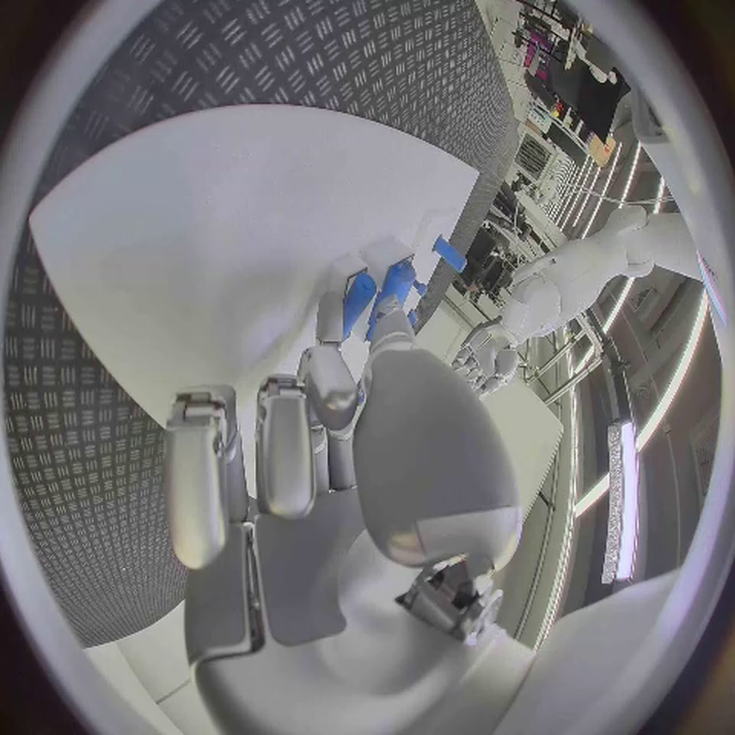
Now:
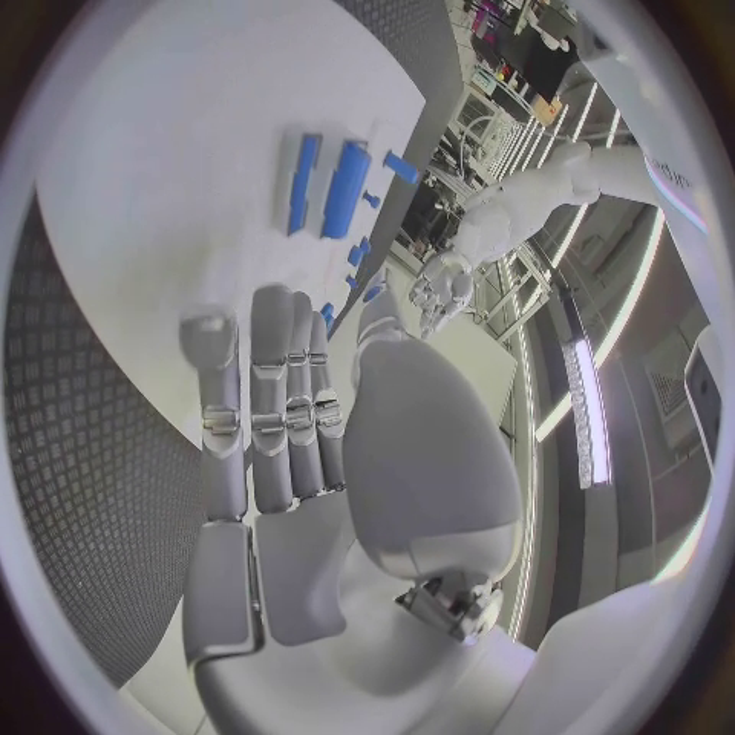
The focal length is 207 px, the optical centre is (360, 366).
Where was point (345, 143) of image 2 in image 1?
[389, 267]
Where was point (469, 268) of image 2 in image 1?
[515, 343]
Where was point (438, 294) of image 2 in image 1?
[482, 367]
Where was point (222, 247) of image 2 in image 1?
[277, 366]
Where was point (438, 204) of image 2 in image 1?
[494, 251]
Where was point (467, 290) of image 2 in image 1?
[511, 366]
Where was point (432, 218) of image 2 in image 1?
[487, 264]
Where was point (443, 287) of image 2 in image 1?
[487, 358]
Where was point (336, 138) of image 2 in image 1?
[383, 262]
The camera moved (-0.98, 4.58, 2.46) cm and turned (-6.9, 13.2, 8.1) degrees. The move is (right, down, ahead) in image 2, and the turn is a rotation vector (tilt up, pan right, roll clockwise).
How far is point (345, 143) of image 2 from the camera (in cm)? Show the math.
In image 1: (389, 267)
Lens distortion: too large to triangulate
Depth by eye ~ 10.4 cm
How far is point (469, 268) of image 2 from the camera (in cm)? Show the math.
In image 1: (515, 343)
Lens distortion: too large to triangulate
Depth by eye ~ 36.1 cm
